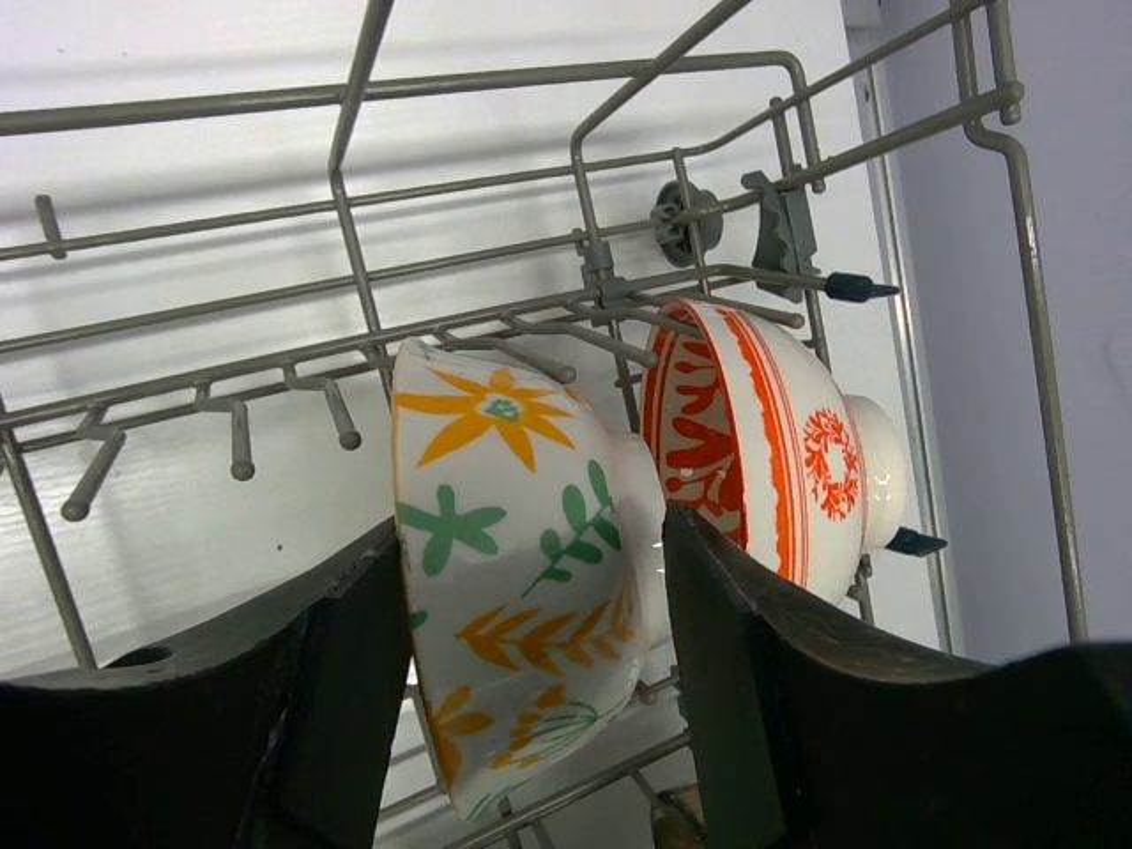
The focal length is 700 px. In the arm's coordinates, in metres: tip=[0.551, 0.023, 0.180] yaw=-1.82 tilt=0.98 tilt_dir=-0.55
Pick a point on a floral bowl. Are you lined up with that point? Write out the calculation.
Floral bowl: at (513, 584)
Spot straight below the gripper: (545, 520)
Offset right in the picture: about -0.012 m
Offset up in the picture: about -0.010 m
Picture right, in the arm's axes = (cos(yaw), sin(yaw)) = (cos(-1.82), sin(-1.82)) = (-0.247, -0.969)
Picture up, in the arm's axes = (-sin(yaw), cos(yaw)) = (0.969, -0.247)
Move = offset right * picture right + offset up * picture up = -0.012 * (-0.247, -0.969) + (-0.010) * (0.969, -0.247) = (-0.007, 0.014) m
Goal = tip + move = (0.551, 0.023) + (-0.007, 0.014) = (0.544, 0.037) m
Distance to move = sqrt((-0.007)^2 + 0.014^2) = 0.016 m
Lined up (within 0.02 m)? 0.016 < 0.02, so yes
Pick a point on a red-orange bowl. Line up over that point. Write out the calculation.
Red-orange bowl: at (763, 443)
Spot straight below the gripper: (545, 520)
Offset right in the picture: about 0.052 m
Offset up in the picture: about 0.016 m
Picture right, in the arm's axes = (cos(yaw), sin(yaw)) = (cos(-1.82), sin(-1.82)) = (-0.247, -0.969)
Picture up, in the arm's axes = (-sin(yaw), cos(yaw)) = (0.969, -0.247)
Move = offset right * picture right + offset up * picture up = 0.052 * (-0.247, -0.969) + 0.016 * (0.969, -0.247) = (0.003, -0.054) m
Goal = tip + move = (0.551, 0.023) + (0.003, -0.054) = (0.554, -0.031) m
Distance to move = sqrt(0.003^2 + (-0.054)^2) = 0.054 m
Lined up already (within 0.02 m)? 0.054 >= 0.02, so no
